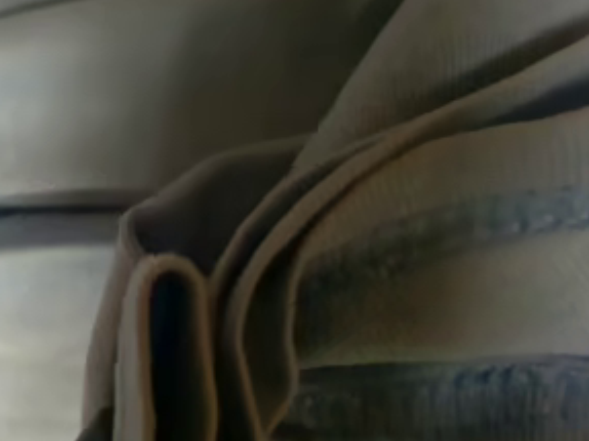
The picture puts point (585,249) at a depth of 5.2 inches.
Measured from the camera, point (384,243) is 5.1 inches away.
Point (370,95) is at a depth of 4.7 inches.
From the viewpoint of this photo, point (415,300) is 5.3 inches away.
